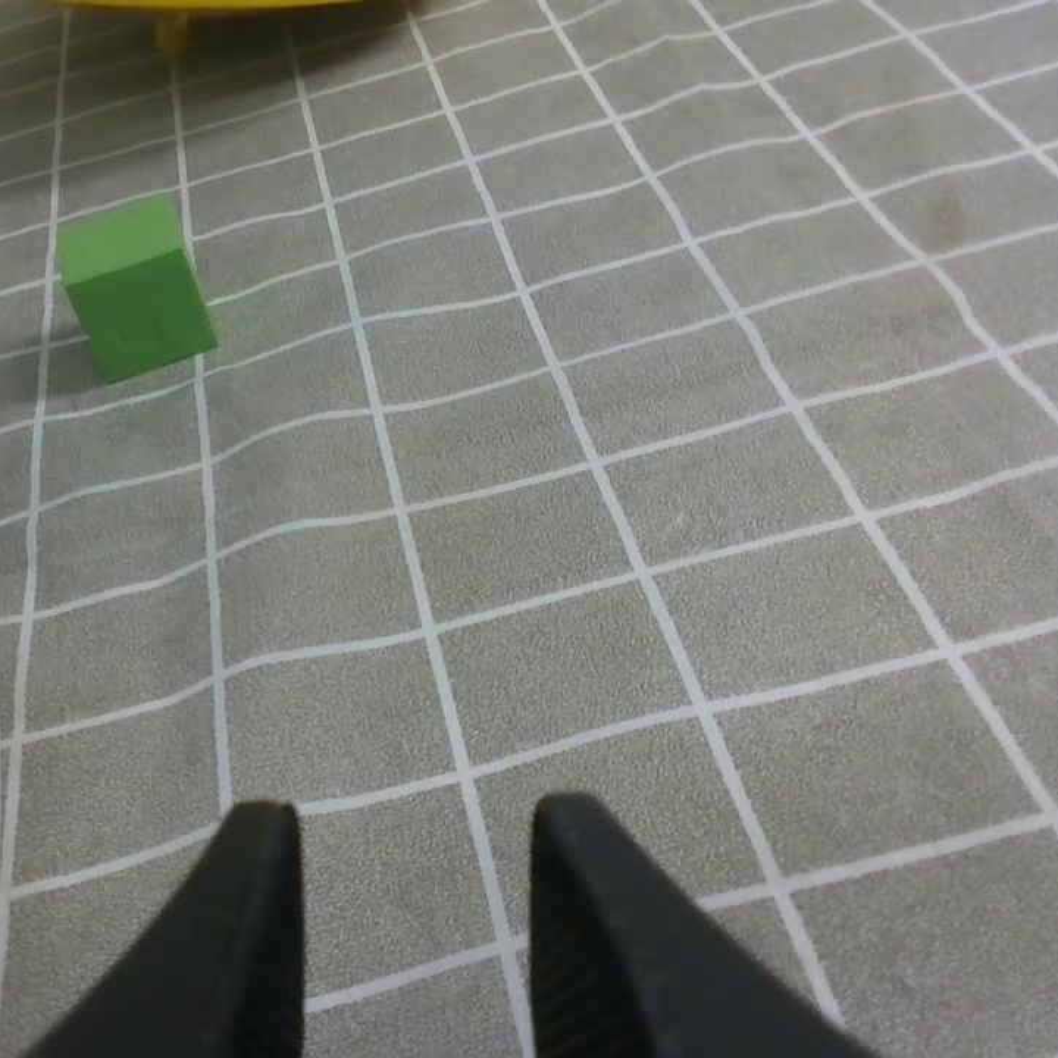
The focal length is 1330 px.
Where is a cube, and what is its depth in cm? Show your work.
Location: (128, 276)
Endpoints: (109, 212), (158, 365)
Size in pixels = √((158 - 109)² + (365 - 212)²) = 161 px
Real size ≈ 4.8 cm
Depth = focal length × real size / size in pixels = 1330 × 4.8 / 161 = 39.7 cm
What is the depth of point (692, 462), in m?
0.315
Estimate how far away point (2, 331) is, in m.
0.435
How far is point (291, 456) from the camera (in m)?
0.351
